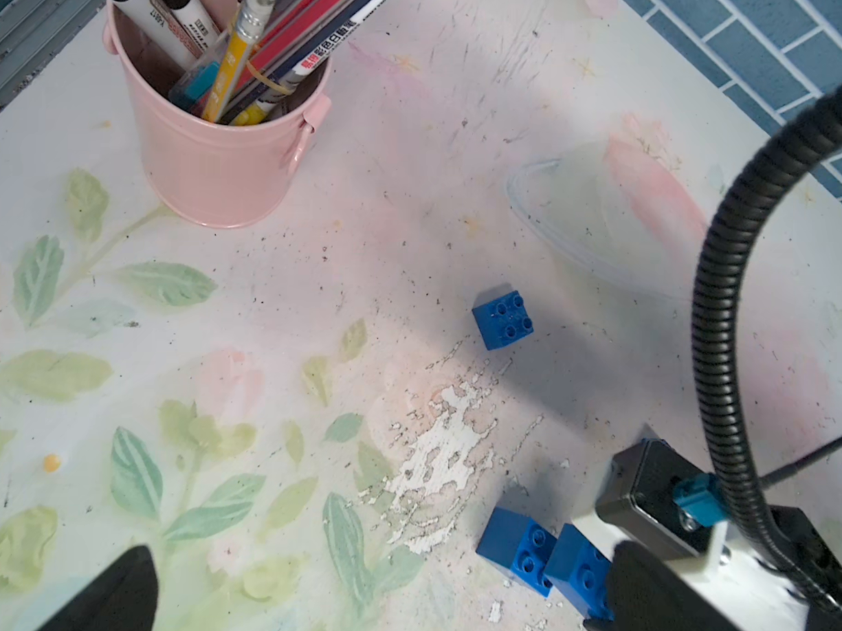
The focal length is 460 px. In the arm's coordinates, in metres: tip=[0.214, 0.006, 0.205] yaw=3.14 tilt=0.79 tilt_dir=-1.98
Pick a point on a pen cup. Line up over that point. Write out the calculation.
Pen cup: pixel (220, 170)
Where the gripper would land: (259, 460)
Offset right in the image ~ -0.036 m
Offset up in the image ~ 0.132 m
Image right, in the arm's axes = (cos(yaw), sin(yaw)) = (cos(3.14), sin(3.14)) = (-1.000, 0.002)
Image up, in the arm's axes = (-sin(yaw), cos(yaw)) = (-0.002, -1.000)
Move = offset right * image right + offset up * image up = -0.036 * (-1.000, 0.002) + 0.132 * (-0.002, -1.000) = (0.036, -0.132) m
Target = tip + move = (0.214, 0.006) + (0.036, -0.132) = (0.250, -0.126) m
Distance to move = sqrt(0.036**2 + (-0.132)**2) = 0.137 m
Already lined up (within 0.02 m)? 0.137 >= 0.02, so no
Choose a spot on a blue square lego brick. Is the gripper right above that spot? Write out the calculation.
Blue square lego brick: pixel (578, 566)
Where the gripper would land: (259, 460)
Offset right in the image ~ 0.159 m
Offset up in the image ~ -0.050 m
Image right, in the arm's axes = (cos(yaw), sin(yaw)) = (cos(3.14), sin(3.14)) = (-1.000, 0.002)
Image up, in the arm's axes = (-sin(yaw), cos(yaw)) = (-0.002, -1.000)
Move = offset right * image right + offset up * image up = 0.159 * (-1.000, 0.002) + (-0.050) * (-0.002, -1.000) = (-0.159, 0.050) m
Target = tip + move = (0.214, 0.006) + (-0.159, 0.050) = (0.055, 0.056) m
Distance to move = sqrt((-0.159)**2 + 0.050**2) = 0.167 m
Lined up (within 0.02 m)? 0.167 >= 0.02, so no
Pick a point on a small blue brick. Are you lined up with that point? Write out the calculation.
Small blue brick: pixel (518, 543)
Where the gripper would land: (259, 460)
Offset right in the image ~ 0.151 m
Offset up in the image ~ -0.048 m
Image right, in the arm's axes = (cos(yaw), sin(yaw)) = (cos(3.14), sin(3.14)) = (-1.000, 0.002)
Image up, in the arm's axes = (-sin(yaw), cos(yaw)) = (-0.002, -1.000)
Move = offset right * image right + offset up * image up = 0.151 * (-1.000, 0.002) + (-0.048) * (-0.002, -1.000) = (-0.151, 0.048) m
Target = tip + move = (0.214, 0.006) + (-0.151, 0.048) = (0.063, 0.054) m
Distance to move = sqrt((-0.151)**2 + 0.048**2) = 0.158 m
Lined up (within 0.02 m)? 0.158 >= 0.02, so no
